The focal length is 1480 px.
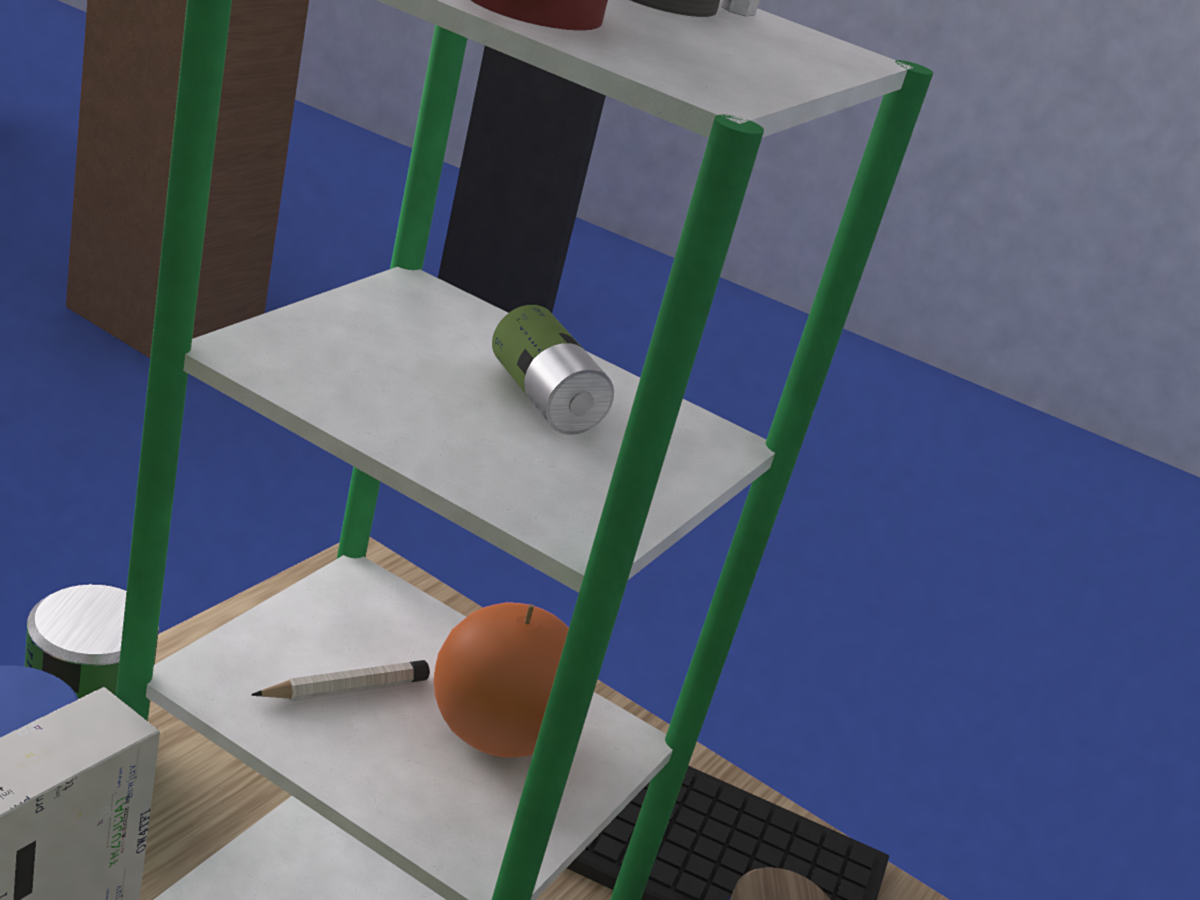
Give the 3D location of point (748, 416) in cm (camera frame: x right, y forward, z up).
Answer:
(33.3, 333.0, 7.5)

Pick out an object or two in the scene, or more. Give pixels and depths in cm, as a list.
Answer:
- pencil [348, 681]: 74.6 cm

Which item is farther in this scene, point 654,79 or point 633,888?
point 633,888

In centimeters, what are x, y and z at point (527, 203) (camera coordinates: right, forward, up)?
(-15.2, 311.4, 51.7)

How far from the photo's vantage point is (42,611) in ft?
2.859

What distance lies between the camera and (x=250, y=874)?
872 millimetres

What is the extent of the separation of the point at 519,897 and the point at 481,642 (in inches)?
5.02

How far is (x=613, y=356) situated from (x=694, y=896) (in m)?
2.550

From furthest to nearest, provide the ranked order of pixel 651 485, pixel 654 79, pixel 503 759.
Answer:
1. pixel 503 759
2. pixel 651 485
3. pixel 654 79

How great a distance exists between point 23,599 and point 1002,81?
2.487 meters

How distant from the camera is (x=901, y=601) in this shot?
2807 millimetres

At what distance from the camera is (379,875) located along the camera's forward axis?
89.4 cm

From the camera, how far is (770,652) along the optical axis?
2.561 m

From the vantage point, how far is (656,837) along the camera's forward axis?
2.633 feet

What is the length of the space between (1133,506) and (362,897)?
2876 mm

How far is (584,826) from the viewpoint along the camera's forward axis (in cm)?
70.9

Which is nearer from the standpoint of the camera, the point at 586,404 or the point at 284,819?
the point at 586,404

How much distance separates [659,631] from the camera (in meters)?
2.536
